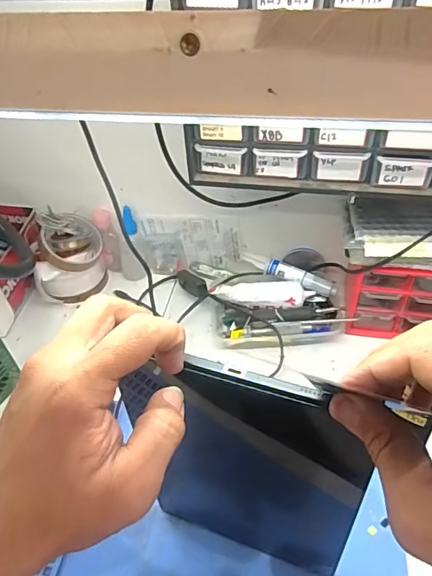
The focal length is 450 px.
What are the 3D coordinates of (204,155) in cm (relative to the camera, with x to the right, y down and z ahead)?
(-1.1, -12.7, 43.2)

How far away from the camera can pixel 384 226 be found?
48.3 centimetres

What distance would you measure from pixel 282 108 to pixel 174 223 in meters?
0.47

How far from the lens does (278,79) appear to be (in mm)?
177

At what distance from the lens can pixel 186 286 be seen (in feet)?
2.03

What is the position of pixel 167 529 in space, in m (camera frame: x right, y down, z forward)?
(-0.047, 0.233, 0.435)

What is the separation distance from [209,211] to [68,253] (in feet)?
0.66

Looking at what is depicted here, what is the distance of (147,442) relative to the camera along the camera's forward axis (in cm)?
21.2

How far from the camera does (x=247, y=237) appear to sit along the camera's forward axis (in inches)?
25.76

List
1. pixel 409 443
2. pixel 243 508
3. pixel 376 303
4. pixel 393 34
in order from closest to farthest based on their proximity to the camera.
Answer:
pixel 393 34
pixel 409 443
pixel 243 508
pixel 376 303

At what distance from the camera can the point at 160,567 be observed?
1.353ft

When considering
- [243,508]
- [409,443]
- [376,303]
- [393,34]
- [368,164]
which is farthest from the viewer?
[376,303]

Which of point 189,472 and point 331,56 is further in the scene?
point 189,472

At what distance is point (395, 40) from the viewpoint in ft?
0.54

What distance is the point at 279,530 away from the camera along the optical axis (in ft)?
1.42

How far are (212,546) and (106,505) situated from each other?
0.895 feet

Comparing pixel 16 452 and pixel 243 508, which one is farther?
pixel 243 508

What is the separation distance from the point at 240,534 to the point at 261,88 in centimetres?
40.4

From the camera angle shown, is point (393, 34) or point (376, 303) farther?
point (376, 303)

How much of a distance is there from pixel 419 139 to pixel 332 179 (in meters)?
0.08

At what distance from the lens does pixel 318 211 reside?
0.63 metres

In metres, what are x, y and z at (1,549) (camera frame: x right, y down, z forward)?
(-0.097, 0.118, 0.204)

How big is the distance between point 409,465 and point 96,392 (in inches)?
5.60
